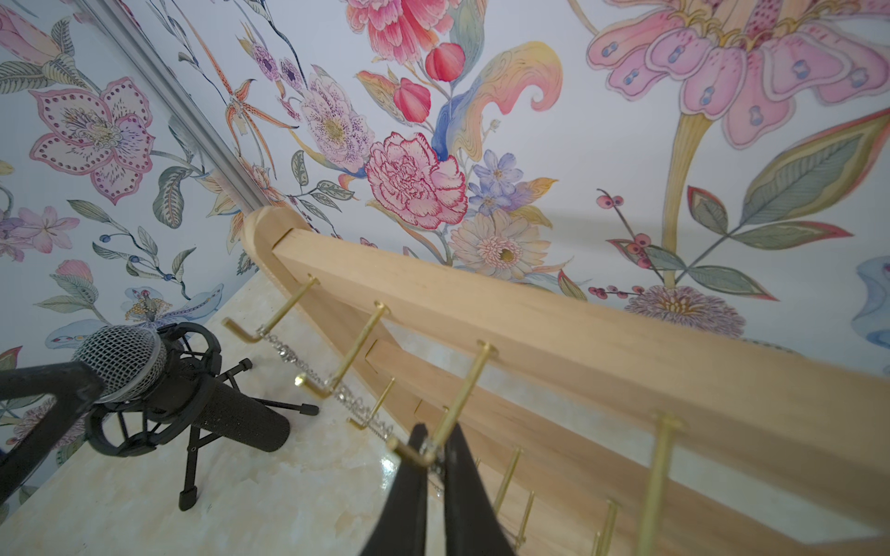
**Is the tripod rightward of where the gripper currently is?
[a] No
[b] Yes**
a

**What is the projected distance from the fingertips to the tripod along the approach direction?
[a] 14.1 inches
[b] 6.9 inches**
b

